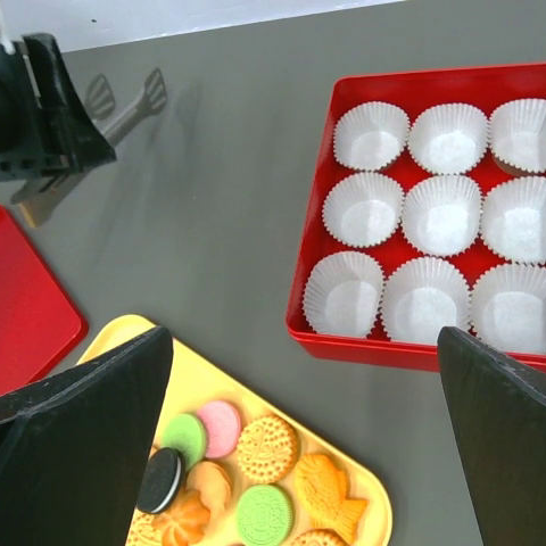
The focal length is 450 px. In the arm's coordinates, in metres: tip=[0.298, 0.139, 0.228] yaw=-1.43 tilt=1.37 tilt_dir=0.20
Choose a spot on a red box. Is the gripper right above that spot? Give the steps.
Red box: pixel (486, 88)
Where the gripper would land: (381, 434)
Gap right in the picture ≈ 0.118 m
Gap up in the picture ≈ 0.284 m
Picture right, in the arm's axes = (cos(yaw), sin(yaw)) = (cos(-1.43), sin(-1.43)) = (0.140, -0.990)
Picture up, in the arm's axes = (-sin(yaw), cos(yaw)) = (0.990, 0.140)
Move = gap right · picture right + gap up · picture up = 0.118 · (0.140, -0.990) + 0.284 · (0.990, 0.140) = (0.298, -0.077) m
Target = tip + move = (0.298, 0.139) + (0.298, -0.077) = (0.596, 0.062) m
Distance to move = √(0.298² + (-0.077)²) = 0.308 m
Lined up (within 0.02 m)? 0.308 ≥ 0.02, so no
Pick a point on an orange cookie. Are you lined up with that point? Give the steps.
Orange cookie: pixel (267, 440)
Where the gripper would land: (381, 434)
Gap right in the picture ≈ -0.084 m
Gap up in the picture ≈ -0.003 m
Picture right, in the arm's axes = (cos(yaw), sin(yaw)) = (cos(-1.43), sin(-1.43)) = (0.140, -0.990)
Picture up, in the arm's axes = (-sin(yaw), cos(yaw)) = (0.990, 0.140)
Move = gap right · picture right + gap up · picture up = -0.084 · (0.140, -0.990) + (-0.003) · (0.990, 0.140) = (-0.015, 0.083) m
Target = tip + move = (0.298, 0.139) + (-0.015, 0.083) = (0.283, 0.222) m
Distance to move = √((-0.015)² + 0.083²) = 0.084 m
Lined up (within 0.02 m)? 0.084 ≥ 0.02, so no
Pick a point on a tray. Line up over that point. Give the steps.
Tray: pixel (197, 381)
Where the gripper would land: (381, 434)
Gap right in the picture ≈ -0.155 m
Gap up in the picture ≈ 0.048 m
Picture right, in the arm's axes = (cos(yaw), sin(yaw)) = (cos(-1.43), sin(-1.43)) = (0.140, -0.990)
Picture up, in the arm's axes = (-sin(yaw), cos(yaw)) = (0.990, 0.140)
Move = gap right · picture right + gap up · picture up = -0.155 · (0.140, -0.990) + 0.048 · (0.990, 0.140) = (0.026, 0.160) m
Target = tip + move = (0.298, 0.139) + (0.026, 0.160) = (0.324, 0.299) m
Distance to move = √(0.026² + 0.160²) = 0.162 m
Lined up before the move (within 0.02 m)? 0.162 ≥ 0.02, so no
